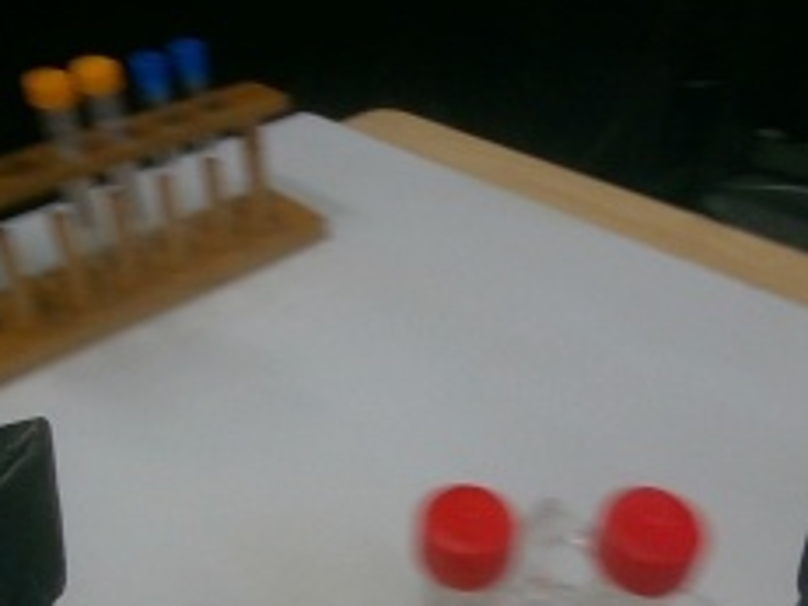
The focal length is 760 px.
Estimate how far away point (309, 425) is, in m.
0.362
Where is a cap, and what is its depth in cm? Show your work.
Location: (648, 534)
Edge pixels: (623, 588), (670, 494)
Size in the image = sqrt((670 - 623)**2 + (588 - 494)**2) = 105 px
Actual size ~ 2.2 cm
Depth = focal length * actual size / size in the image = 760 * 2.2 / 105 = 15.9 cm
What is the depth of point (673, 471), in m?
0.334
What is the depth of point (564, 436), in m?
0.352
